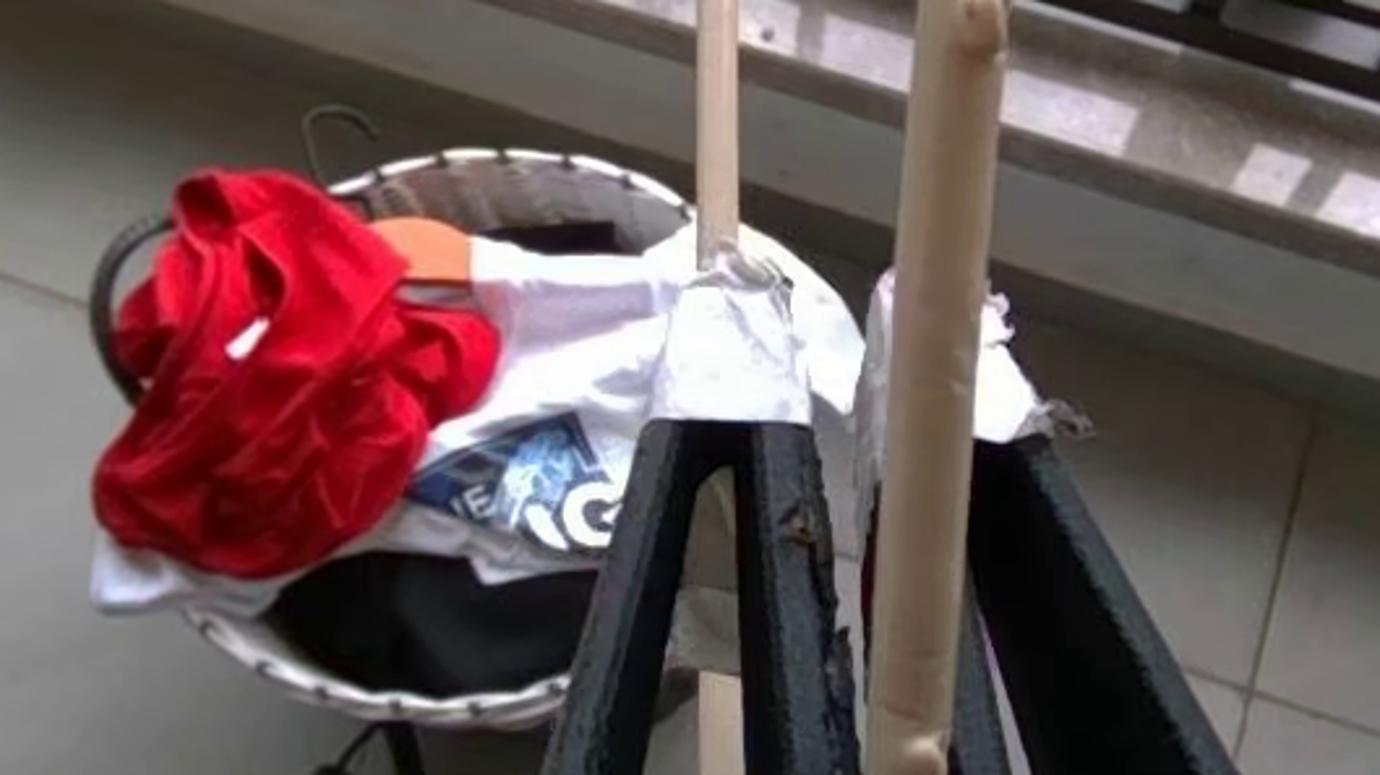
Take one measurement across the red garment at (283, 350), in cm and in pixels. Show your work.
True size ≈ 21.6 cm
Edges: (130, 547), (374, 234)
Size in pixels = √((374 − 130)² + (547 − 234)²) = 397 px
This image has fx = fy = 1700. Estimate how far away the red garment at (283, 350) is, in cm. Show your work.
Distance from the camera = focal length × true size ÷ size in pixels = 1700 × 21.6 ÷ 397 = 92.5 cm
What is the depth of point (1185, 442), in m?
1.304
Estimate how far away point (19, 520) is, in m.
1.310
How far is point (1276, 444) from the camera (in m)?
1.300
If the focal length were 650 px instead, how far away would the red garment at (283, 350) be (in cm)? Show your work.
Distance from the camera = focal length × true size ÷ size in pixels = 650 × 21.6 ÷ 397 = 35.4 cm
